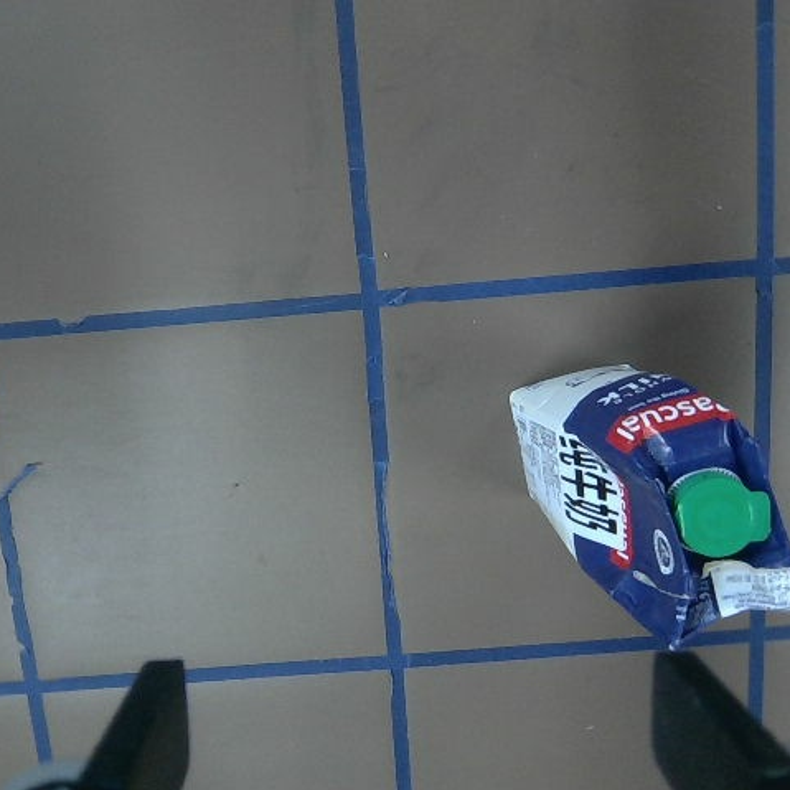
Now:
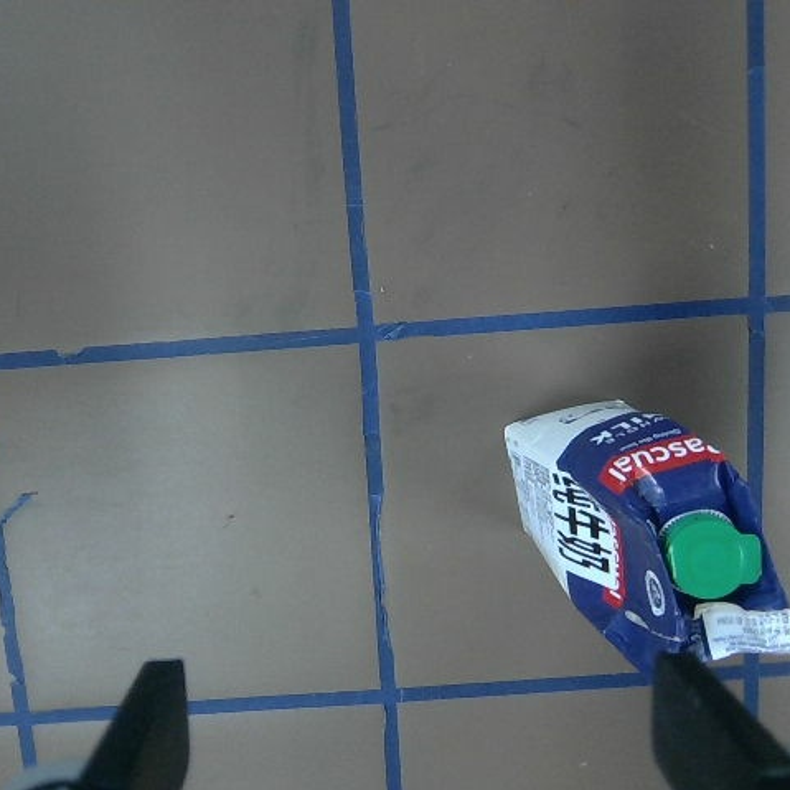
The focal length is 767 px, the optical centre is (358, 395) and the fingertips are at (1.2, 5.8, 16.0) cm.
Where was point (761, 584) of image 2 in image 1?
[770, 541]
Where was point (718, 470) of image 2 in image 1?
[727, 429]
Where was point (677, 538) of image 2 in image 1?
[685, 496]
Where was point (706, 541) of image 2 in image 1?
[715, 499]
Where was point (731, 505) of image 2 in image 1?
[740, 463]
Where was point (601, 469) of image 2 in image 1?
[608, 429]
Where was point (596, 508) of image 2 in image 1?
[603, 470]
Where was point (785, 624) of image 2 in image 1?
out of view
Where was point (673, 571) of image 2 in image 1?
[681, 529]
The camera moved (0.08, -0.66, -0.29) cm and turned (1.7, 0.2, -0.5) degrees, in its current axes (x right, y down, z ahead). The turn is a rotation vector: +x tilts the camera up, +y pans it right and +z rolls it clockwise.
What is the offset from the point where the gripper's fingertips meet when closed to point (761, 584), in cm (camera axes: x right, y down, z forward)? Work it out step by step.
Same point in image 1: (770, 541)
Lens distortion: small
With the camera's turn undone = (770, 541) rotated by (-1.7, -0.2, 0.5) degrees = (768, 568)
Disparity in y = 568 − 584 = -16 px
Pixels from centre = 568 − 395 = 173 px
Depth = (focal length × move down − pixels from centre × move ahead) ÷ disparity = (767 × (-0.66) − 173 × (-0.29)) ÷ (-16) = (-506.22 − (-50.17)) ÷ (-16) = -456.05 ÷ (-16) = 28.5 cm
Right of the camera = (x − centre x) × depth ÷ focal length = (761 − 358) × 28.5 ÷ 767 = 15.0 cm
Down from the camera = (y − centre y) × depth ÷ focal length = (584 − 395) × 28.5 ÷ 767 = 7.0 cm
From the fingertips = (right, down, depth) − fingertips = (15.0, 7.0, 28.5) − (1.2, 5.8, 16.0) = (13.8, 1.2, 12.5) cm
Is that point where the fingertips would close? no
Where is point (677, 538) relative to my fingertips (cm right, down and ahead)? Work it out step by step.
Same point in image 1: (685, 496)
Lens distortion: small
With the camera's turn undone = (685, 496) rotated by (-1.7, -0.2, 0.5) degrees = (682, 522)
Disparity in y = 522 − 538 = -16 px
Pixels from centre = 522 − 395 = 127 px
Depth = (focal length × move down − pixels from centre × move ahead) ÷ disparity = (767 × (-0.66) − 127 × (-0.29)) ÷ (-16) = (-506.22 − (-36.83)) ÷ (-16) = -469.39 ÷ (-16) = 29.3 cm
Right of the camera = (x − centre x) × depth ÷ focal length = (677 − 358) × 29.3 ÷ 767 = 12.2 cm
Down from the camera = (y − centre y) × depth ÷ focal length = (538 − 395) × 29.3 ÷ 767 = 5.5 cm
From the fingertips = (right, down, depth) − fingertips = (12.2, 5.5, 29.3) − (1.2, 5.8, 16.0) = (11.0, -0.3, 13.3) cm
Is that point where the fingertips would close? no
